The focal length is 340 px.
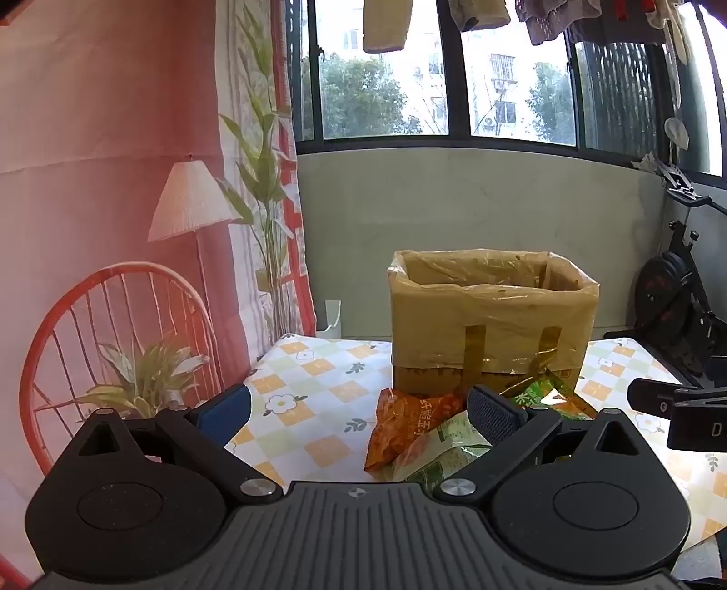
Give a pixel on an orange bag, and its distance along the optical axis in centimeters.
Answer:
(409, 422), 44.0 centimeters

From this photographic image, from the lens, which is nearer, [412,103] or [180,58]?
[180,58]

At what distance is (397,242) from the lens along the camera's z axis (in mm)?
1668

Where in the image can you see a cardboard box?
(491,327)

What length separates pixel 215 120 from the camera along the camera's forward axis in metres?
0.543

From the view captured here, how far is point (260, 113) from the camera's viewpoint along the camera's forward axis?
70.3 cm

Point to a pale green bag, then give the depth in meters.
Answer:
(450, 449), 0.339 meters

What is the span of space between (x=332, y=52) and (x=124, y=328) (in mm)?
1747

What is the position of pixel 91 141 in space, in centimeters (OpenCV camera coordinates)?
(-33.3, -20.9, 29.0)

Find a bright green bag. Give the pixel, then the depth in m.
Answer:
(545, 395), 0.382 m

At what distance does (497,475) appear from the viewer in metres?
0.063

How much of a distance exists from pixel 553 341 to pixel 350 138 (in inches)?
61.13

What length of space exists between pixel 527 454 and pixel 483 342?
40.4cm

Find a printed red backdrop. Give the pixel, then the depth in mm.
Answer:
(114, 182), 345 mm

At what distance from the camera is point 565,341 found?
16.69 inches

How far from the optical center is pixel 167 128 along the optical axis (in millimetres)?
426

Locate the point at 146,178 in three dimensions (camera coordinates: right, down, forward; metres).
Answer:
(-0.308, -0.190, 0.404)

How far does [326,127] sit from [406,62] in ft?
1.874

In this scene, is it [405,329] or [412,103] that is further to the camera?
[412,103]

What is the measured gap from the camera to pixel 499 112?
1503 millimetres

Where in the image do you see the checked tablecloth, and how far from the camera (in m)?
(314, 395), 0.607 m

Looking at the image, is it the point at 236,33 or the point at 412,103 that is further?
the point at 412,103

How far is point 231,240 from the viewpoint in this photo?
0.658 m
